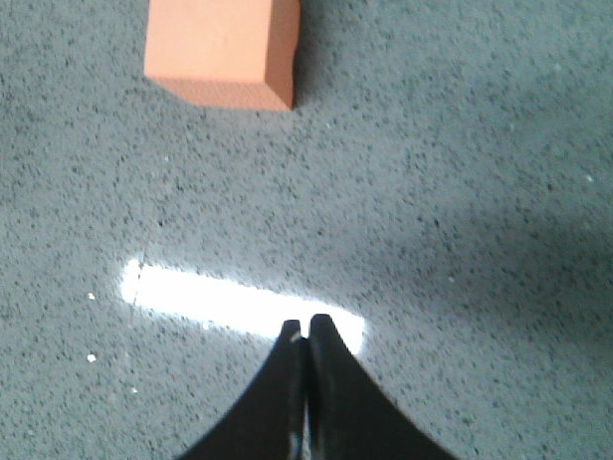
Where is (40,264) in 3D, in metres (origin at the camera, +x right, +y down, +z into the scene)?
(-0.157, 0.020, 0.292)

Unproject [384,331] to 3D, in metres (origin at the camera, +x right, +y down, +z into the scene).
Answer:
(0.040, 0.052, 0.252)

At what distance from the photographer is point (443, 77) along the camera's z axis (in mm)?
251

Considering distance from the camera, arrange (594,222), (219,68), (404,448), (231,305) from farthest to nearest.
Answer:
(231,305) > (594,222) > (219,68) > (404,448)

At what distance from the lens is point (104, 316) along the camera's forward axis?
282mm

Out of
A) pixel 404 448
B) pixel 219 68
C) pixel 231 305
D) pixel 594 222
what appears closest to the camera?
pixel 404 448

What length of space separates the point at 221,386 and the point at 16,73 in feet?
0.736

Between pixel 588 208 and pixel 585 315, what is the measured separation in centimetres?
5.1

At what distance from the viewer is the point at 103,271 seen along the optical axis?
11.15 inches

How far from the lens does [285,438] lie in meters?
0.068

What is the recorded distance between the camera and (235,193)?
27.0 centimetres

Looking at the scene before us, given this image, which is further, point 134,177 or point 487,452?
point 134,177

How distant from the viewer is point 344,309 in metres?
0.256

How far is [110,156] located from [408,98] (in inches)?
6.76

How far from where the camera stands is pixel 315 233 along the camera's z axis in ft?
0.854

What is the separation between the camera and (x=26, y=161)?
29.6 centimetres

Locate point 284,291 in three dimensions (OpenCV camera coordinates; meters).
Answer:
(-0.012, 0.033, 0.263)

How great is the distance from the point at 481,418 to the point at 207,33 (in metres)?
0.222

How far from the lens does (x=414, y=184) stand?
252 millimetres

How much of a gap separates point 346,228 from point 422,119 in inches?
2.70

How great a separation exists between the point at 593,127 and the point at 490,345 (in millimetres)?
117

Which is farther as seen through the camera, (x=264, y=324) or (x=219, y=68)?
(x=264, y=324)
